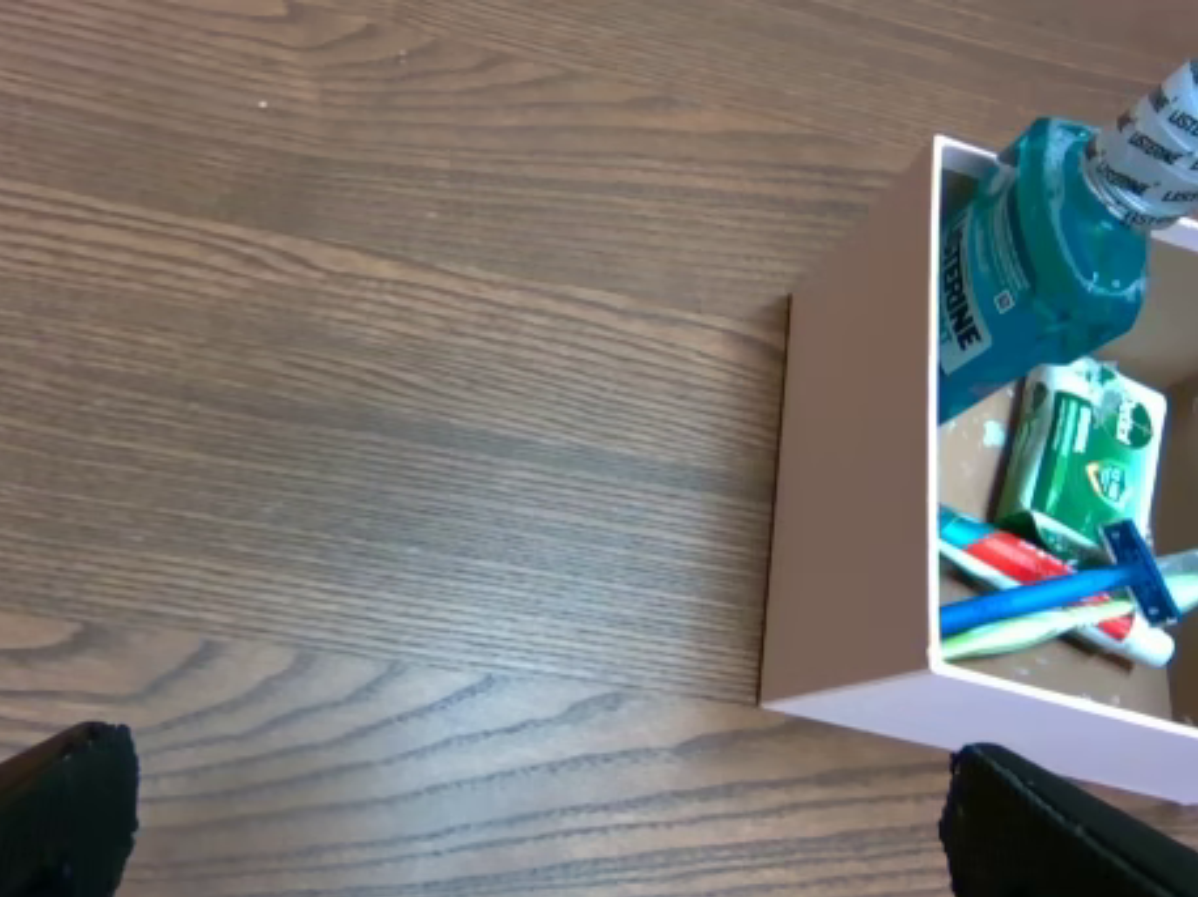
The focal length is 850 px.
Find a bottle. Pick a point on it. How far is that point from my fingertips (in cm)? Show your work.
Where the fingertips would meet: pixel (528, 774), depth ≈ 9.5 cm
Bottle: pixel (1089, 184), depth ≈ 23.9 cm
Forward = object depth - fingertip depth = 23.9 - 9.5 = 14.4 cm
Right of the fingertips ≈ 15.8 cm
Down from the fingertips ≈ -11.6 cm
Straight-line distance = √(forward² + right² + down²) = √(14.4² + 15.8² + (-11.6)²) = 24.3 cm
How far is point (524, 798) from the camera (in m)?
0.284
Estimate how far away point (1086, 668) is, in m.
0.348
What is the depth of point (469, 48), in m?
0.392
